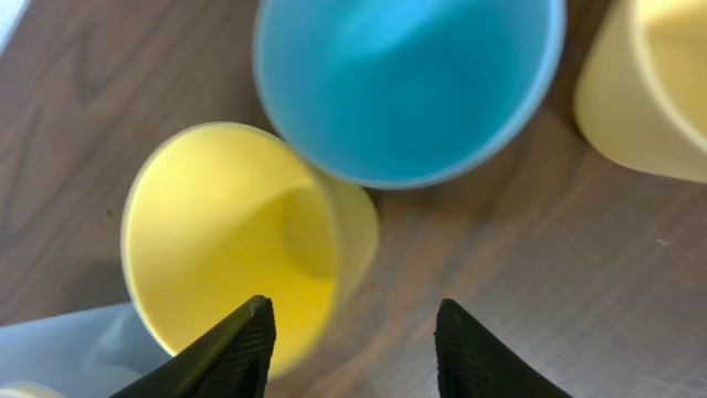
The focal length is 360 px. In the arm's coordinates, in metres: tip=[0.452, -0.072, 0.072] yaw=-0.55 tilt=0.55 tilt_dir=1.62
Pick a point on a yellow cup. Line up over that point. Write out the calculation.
Yellow cup: pixel (642, 92)
Where the gripper would land: (406, 274)
Gap right in the picture ≈ 0.087 m
Gap up in the picture ≈ 0.074 m
Picture right, in the arm's axes = (cos(yaw), sin(yaw)) = (cos(-0.55), sin(-0.55)) = (0.853, -0.523)
Picture up, in the arm's axes = (-sin(yaw), cos(yaw)) = (0.523, 0.853)
Move = gap right · picture right + gap up · picture up = 0.087 · (0.853, -0.523) + 0.074 · (0.523, 0.853) = (0.113, 0.018) m
Goal = tip + move = (0.452, -0.072) + (0.113, 0.018) = (0.565, -0.054) m
Distance to move = √(0.113² + 0.018²) = 0.114 m
Already lined up (within 0.02 m)? 0.114 ≥ 0.02, so no
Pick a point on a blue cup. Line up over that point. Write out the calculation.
Blue cup: pixel (403, 82)
Where the gripper would land: (406, 274)
Gap right in the picture ≈ -0.002 m
Gap up in the picture ≈ 0.091 m
Picture right, in the arm's axes = (cos(yaw), sin(yaw)) = (cos(-0.55), sin(-0.55)) = (0.853, -0.523)
Picture up, in the arm's axes = (-sin(yaw), cos(yaw)) = (0.523, 0.853)
Move = gap right · picture right + gap up · picture up = -0.002 · (0.853, -0.523) + 0.091 · (0.523, 0.853) = (0.046, 0.079) m
Goal = tip + move = (0.452, -0.072) + (0.046, 0.079) = (0.498, 0.007) m
Distance to move = √(0.046² + 0.079²) = 0.091 m
Already lined up (within 0.02 m)? 0.091 ≥ 0.02, so no
